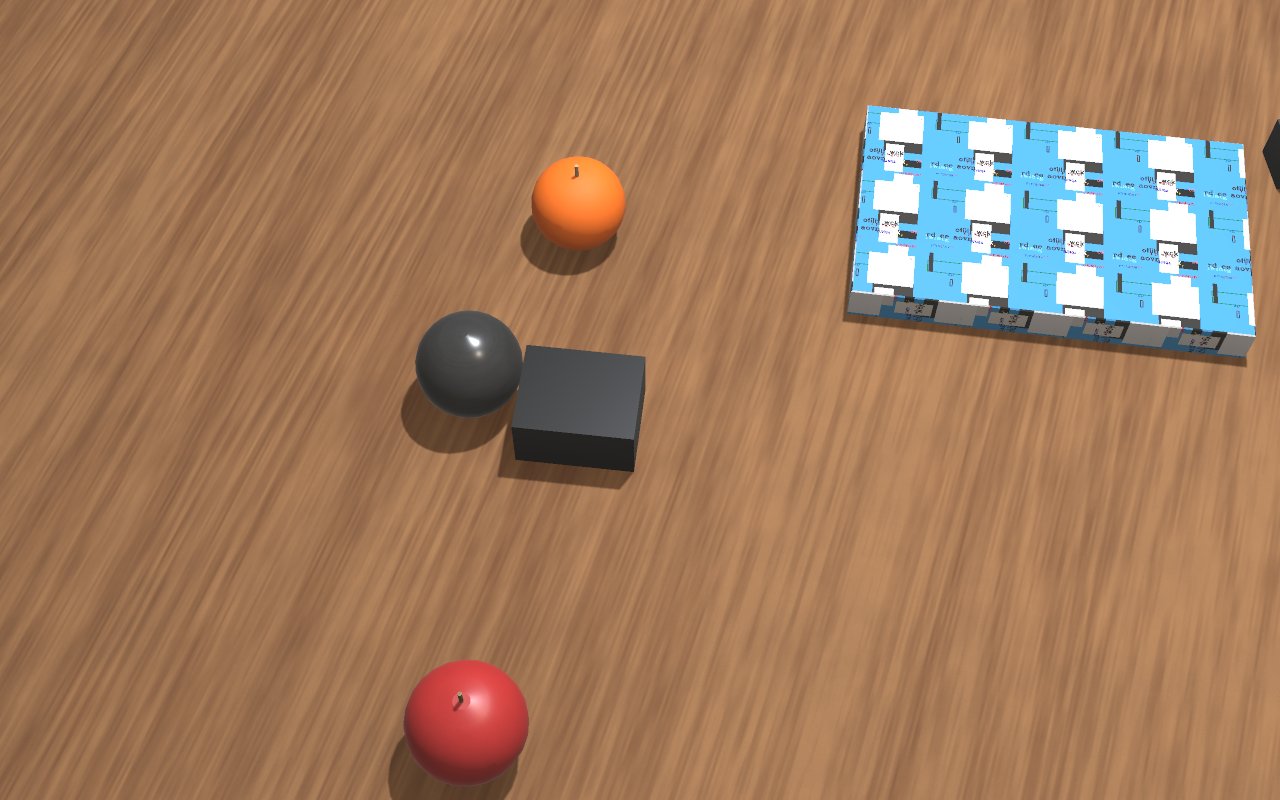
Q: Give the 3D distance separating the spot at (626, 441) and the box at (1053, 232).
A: Straight line: 0.326 metres.
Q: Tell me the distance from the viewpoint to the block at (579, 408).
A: It's roughly 1.023 metres from the lens.
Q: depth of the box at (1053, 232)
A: Depth: 1.111 metres.
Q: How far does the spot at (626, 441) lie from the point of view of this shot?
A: 1.015 metres.
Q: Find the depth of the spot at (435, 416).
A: It's about 1.067 metres away.
